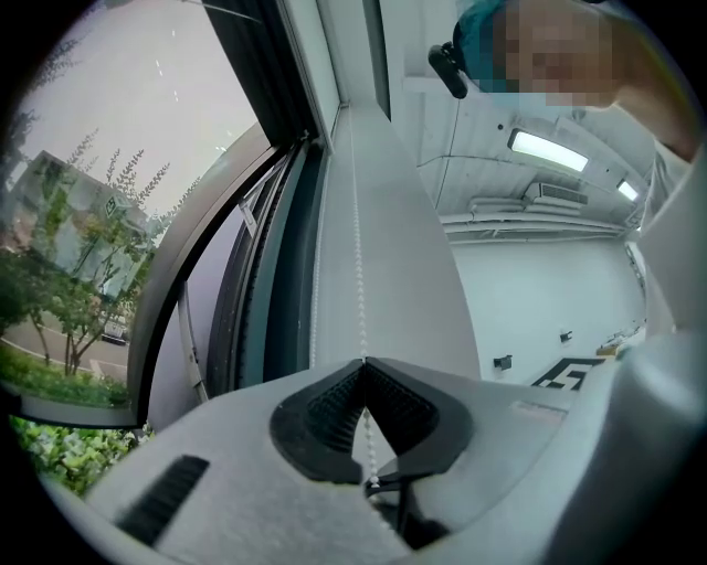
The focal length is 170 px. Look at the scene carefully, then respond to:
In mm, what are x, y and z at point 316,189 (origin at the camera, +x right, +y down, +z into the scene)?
(-81, -188, 311)

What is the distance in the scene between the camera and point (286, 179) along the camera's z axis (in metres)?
0.26

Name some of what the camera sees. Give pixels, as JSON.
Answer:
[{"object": "bead chain", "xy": [358, 255]}]

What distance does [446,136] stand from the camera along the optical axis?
98.5cm

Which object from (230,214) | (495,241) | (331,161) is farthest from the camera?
(495,241)

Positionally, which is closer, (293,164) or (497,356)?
(293,164)

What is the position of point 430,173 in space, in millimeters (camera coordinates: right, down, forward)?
(693, -1007, 1327)

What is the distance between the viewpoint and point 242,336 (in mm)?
159

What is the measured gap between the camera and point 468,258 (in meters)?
1.71

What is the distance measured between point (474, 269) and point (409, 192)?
1829 millimetres

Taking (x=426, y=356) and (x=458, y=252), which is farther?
(x=458, y=252)

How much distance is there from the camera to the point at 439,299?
215 mm

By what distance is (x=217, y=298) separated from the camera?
247 millimetres

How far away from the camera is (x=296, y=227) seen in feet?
0.89

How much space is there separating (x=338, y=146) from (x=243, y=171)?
0.990 feet

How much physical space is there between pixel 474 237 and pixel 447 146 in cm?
108.2

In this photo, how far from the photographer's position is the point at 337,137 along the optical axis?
476mm

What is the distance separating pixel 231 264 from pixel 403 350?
0.31m
